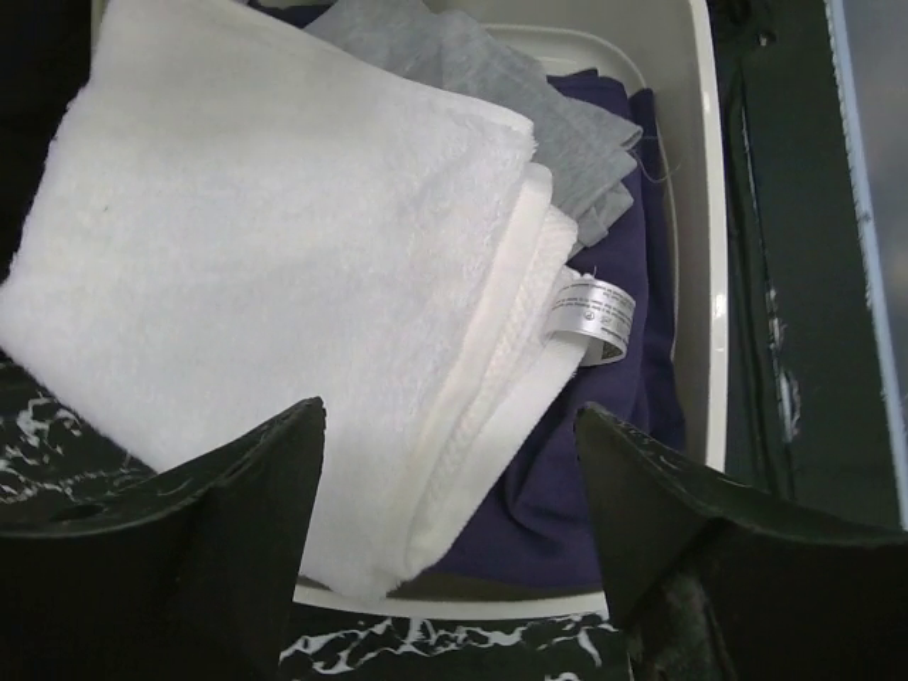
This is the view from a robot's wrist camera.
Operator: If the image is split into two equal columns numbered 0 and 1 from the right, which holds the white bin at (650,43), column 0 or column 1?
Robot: column 0
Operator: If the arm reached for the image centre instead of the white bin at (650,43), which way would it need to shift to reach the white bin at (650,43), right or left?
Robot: right
